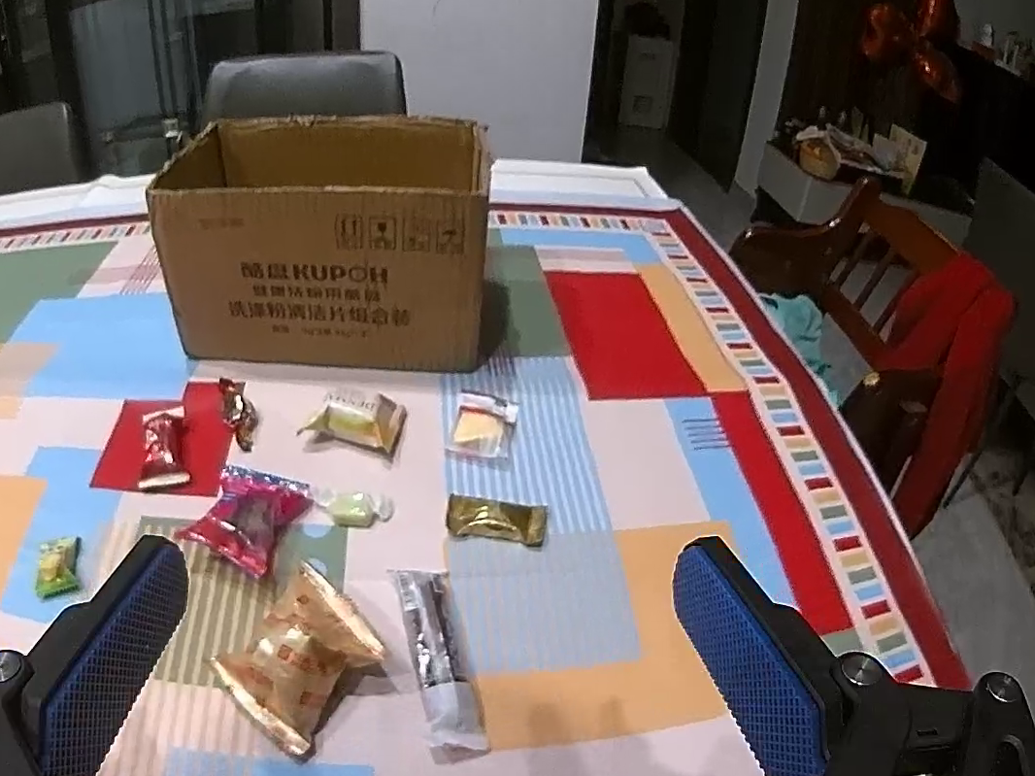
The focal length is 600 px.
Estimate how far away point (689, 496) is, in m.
0.361
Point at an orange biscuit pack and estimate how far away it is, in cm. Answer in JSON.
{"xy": [301, 656], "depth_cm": 24.3}
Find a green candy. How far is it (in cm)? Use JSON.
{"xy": [58, 565], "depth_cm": 29.3}
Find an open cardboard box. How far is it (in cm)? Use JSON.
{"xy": [325, 286], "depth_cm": 40.5}
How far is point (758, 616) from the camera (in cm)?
7.9
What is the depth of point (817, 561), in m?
0.313
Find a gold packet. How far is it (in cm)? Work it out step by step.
Location: (495, 522)
Opposite edges: (446, 515), (547, 527)
Span in pixels = sqrt((547 - 446)^2 + (527 - 515)^2) = 102 px
True span ≈ 6.0 cm
Distance from the camera = focal length * true span / span in pixels = 600 * 6.0 / 102 = 35.3 cm
